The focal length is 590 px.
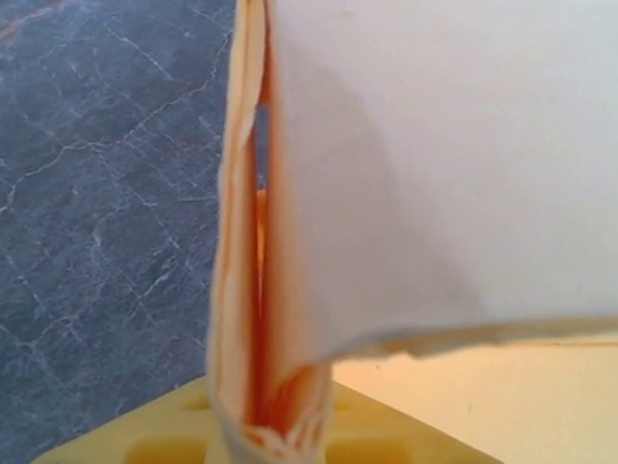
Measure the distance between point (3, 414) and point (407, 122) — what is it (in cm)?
11.0

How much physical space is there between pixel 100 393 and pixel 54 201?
2.02 inches

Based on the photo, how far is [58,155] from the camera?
0.15 metres

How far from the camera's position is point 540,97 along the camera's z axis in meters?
0.07

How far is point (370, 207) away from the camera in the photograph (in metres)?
0.06

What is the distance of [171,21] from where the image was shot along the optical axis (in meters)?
0.19

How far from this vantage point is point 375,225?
0.06 metres

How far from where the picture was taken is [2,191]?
14.5 cm

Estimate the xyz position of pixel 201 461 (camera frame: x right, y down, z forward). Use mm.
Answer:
(-13, 28, 72)

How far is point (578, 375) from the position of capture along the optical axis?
0.14 metres

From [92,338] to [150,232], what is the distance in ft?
0.10

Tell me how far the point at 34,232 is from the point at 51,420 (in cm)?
4.6

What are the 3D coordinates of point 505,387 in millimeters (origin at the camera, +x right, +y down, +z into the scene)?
(45, 35, 140)

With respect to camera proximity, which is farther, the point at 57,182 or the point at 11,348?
the point at 57,182

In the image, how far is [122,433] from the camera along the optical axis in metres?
0.07

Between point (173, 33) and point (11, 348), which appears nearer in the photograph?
point (11, 348)

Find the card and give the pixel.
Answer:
[504, 174]

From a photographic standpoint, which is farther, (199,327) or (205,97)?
(205,97)
